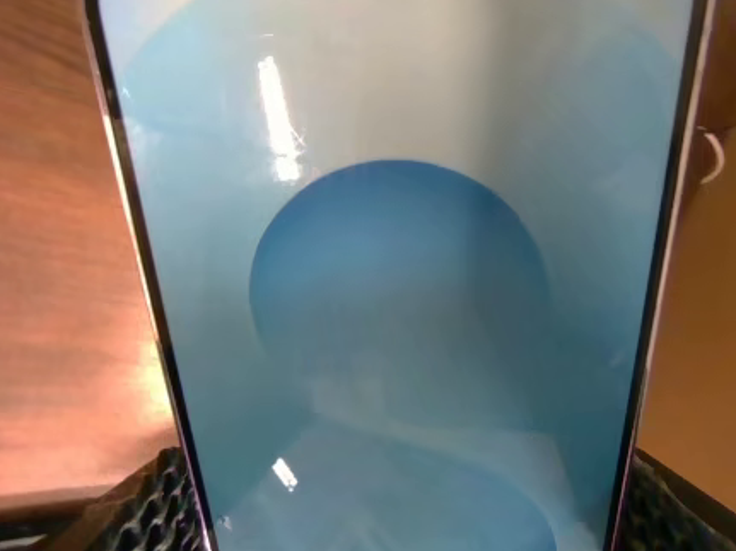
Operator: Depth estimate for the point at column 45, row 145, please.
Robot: Estimated at 335mm.
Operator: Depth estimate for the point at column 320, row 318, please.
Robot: Estimated at 79mm.
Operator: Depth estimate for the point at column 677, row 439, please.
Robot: Estimated at 764mm.
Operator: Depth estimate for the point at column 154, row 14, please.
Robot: Estimated at 69mm.
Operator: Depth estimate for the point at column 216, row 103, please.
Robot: Estimated at 71mm.
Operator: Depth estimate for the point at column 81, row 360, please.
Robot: Estimated at 401mm.
